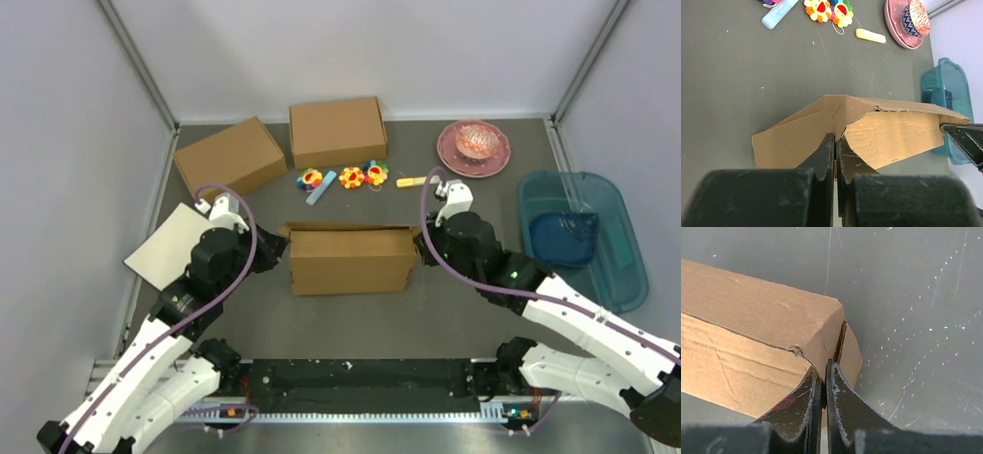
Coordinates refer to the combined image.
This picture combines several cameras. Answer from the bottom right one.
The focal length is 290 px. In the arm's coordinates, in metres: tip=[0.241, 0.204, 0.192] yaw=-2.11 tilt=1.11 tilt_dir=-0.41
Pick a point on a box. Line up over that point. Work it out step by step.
Box: pixel (706, 319)
Going straight down, the gripper lands at: (869, 384)
Error right in the image ~ -0.063 m
Error up in the image ~ 0.026 m
Image right, in the arm's axes = (cos(yaw), sin(yaw)) = (cos(-2.11), sin(-2.11)) = (-0.513, -0.858)
Image up, in the arm's axes = (-sin(yaw), cos(yaw)) = (0.858, -0.513)
Move = error right * image right + error up * image up = -0.063 * (-0.513, -0.858) + 0.026 * (0.858, -0.513) = (0.055, 0.041) m
Goal = tip + move = (0.241, 0.204) + (0.055, 0.041) = (0.296, 0.245) m
Length of the move = sqrt(0.055**2 + 0.041**2) = 0.069 m
Already lined up (within 0.02 m)? 0.069 >= 0.02, so no
